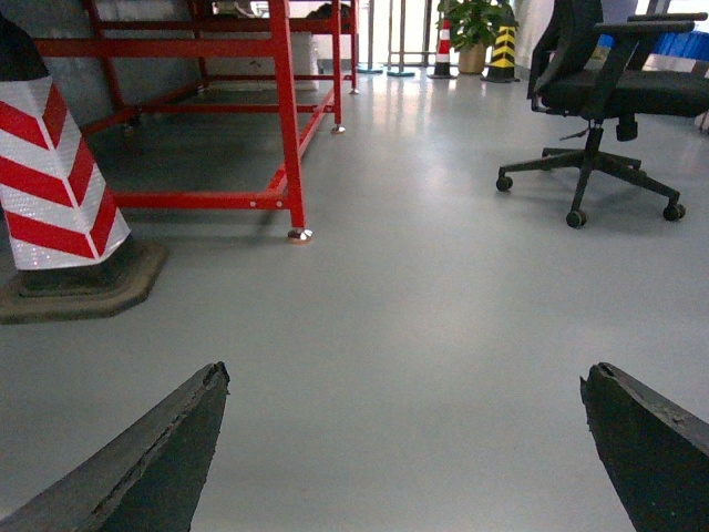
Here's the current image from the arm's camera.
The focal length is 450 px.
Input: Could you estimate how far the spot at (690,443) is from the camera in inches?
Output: ~2.7 inches
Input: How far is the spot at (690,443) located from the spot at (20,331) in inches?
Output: ~50.4 inches
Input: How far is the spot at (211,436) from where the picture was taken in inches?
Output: ~3.7 inches
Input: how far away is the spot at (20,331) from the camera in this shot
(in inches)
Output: ~40.3 inches
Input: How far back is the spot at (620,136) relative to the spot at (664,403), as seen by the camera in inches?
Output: ~60.4 inches
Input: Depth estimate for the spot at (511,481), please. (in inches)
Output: ~27.8 inches
